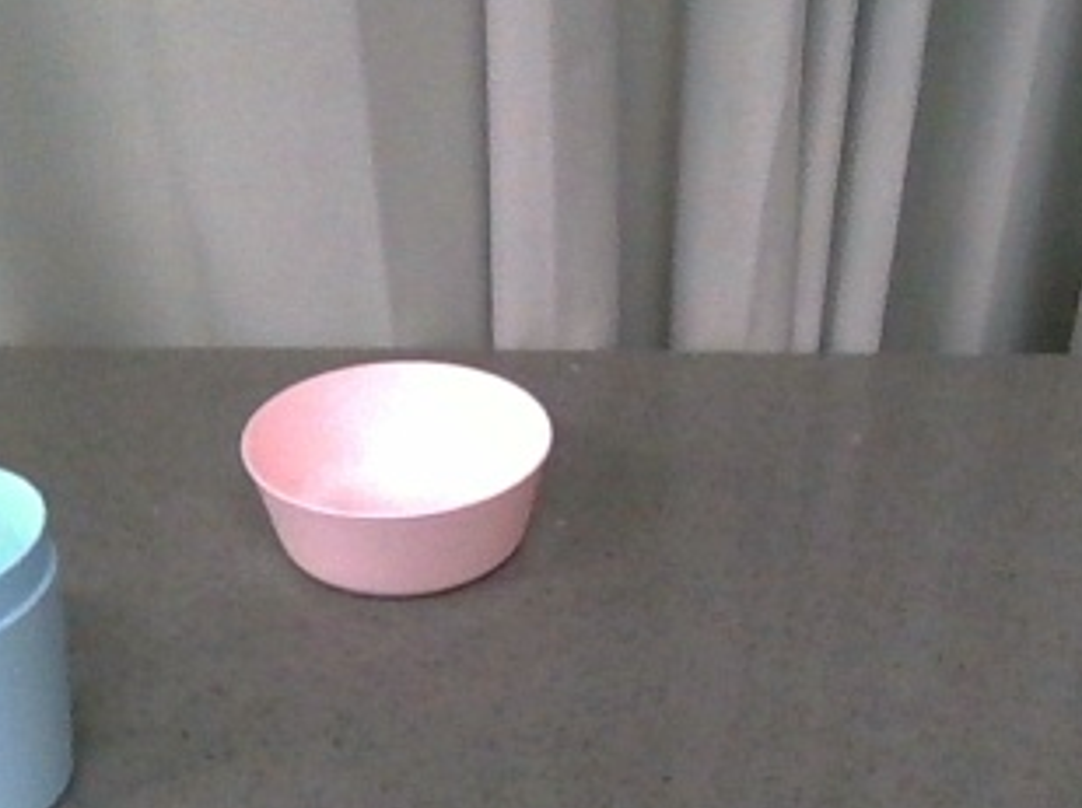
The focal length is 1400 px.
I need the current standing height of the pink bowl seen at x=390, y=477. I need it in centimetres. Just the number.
4.6

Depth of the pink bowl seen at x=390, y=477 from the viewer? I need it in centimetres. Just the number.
59.3

